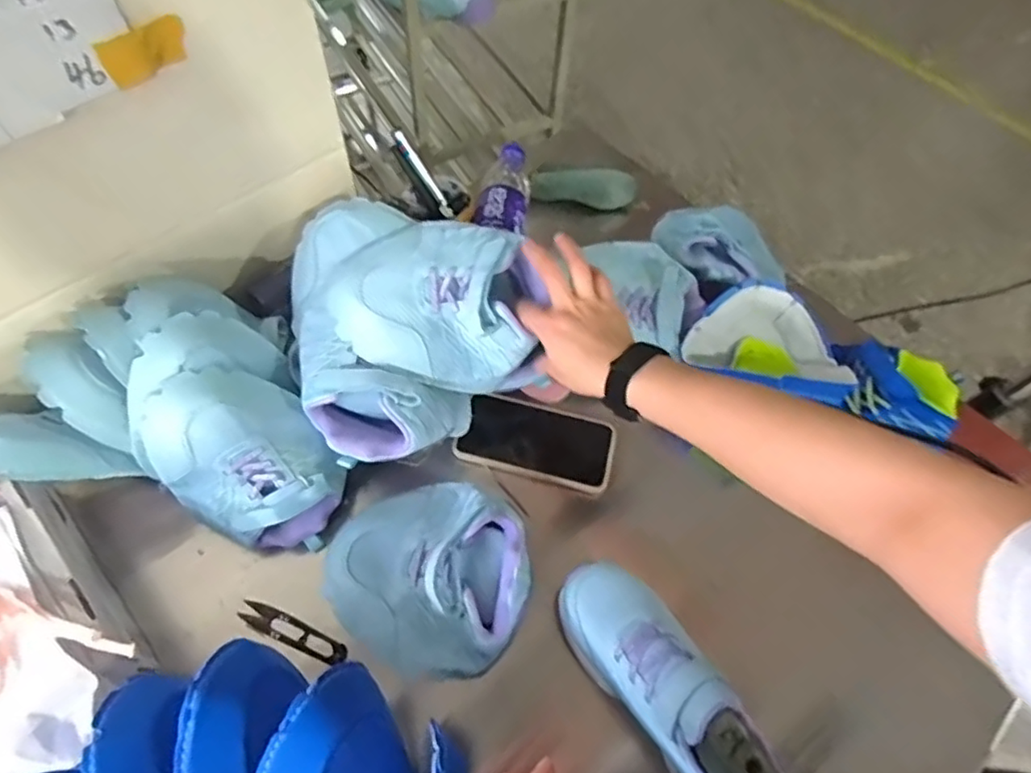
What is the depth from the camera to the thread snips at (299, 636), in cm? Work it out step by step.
Edges: (239, 611), (345, 660)
Real size parallel to the image plane ≈ 10.3 cm
Size in pixels = √((345 − 239)² + (660 − 611)²) = 117 px
Focal length ≈ 610 px
Distance = focal length × real size ÷ size in pixels = 610 × 10.3 ÷ 117 = 53.7 cm
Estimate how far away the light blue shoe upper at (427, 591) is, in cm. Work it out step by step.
Edges: (323, 580), (532, 580)
Real size parallel to the image plane ≈ 18.3 cm
Size in pixels = 532 − 323 = 209 px
Distance = focal length × real size ÷ size in pixels = 610 × 18.3 ÷ 209 = 53.4 cm
